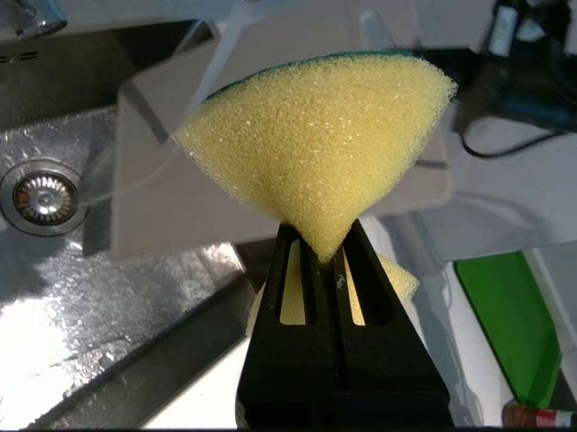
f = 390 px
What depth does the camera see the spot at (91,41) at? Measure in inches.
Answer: 18.1 in
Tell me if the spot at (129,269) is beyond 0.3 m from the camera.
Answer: yes
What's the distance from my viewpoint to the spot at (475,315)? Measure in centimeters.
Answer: 80.2 cm
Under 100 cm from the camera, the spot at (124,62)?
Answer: yes
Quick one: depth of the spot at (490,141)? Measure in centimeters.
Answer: 57.8 cm
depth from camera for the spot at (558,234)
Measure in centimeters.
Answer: 56.2 cm
